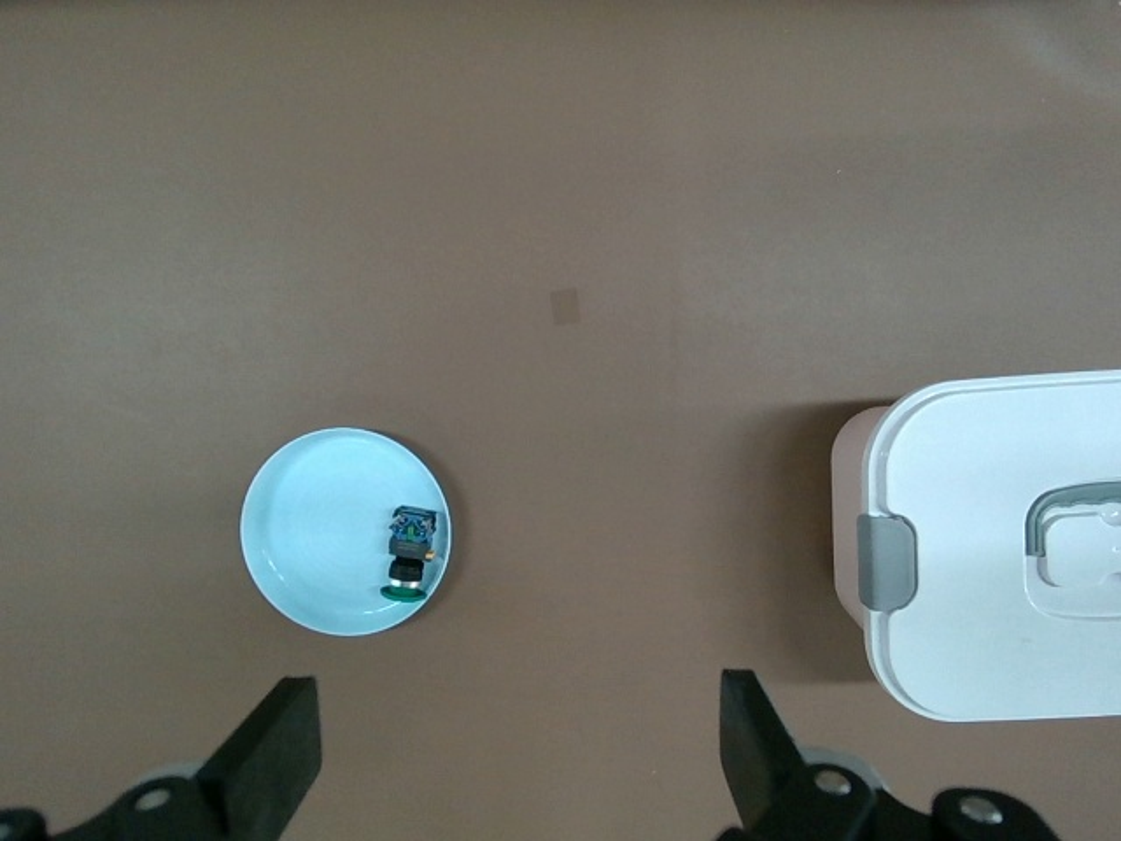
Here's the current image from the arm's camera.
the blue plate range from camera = 60.6 cm
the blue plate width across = 18.4 cm
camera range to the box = 45.0 cm
